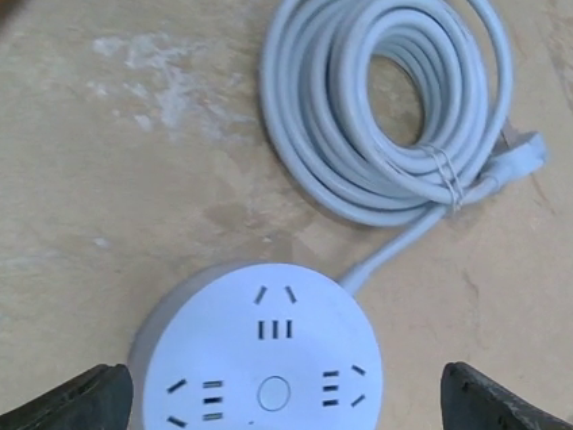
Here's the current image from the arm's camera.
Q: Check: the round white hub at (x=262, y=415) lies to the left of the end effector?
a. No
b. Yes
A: b
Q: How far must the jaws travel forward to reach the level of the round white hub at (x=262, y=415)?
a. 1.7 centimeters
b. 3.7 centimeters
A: b
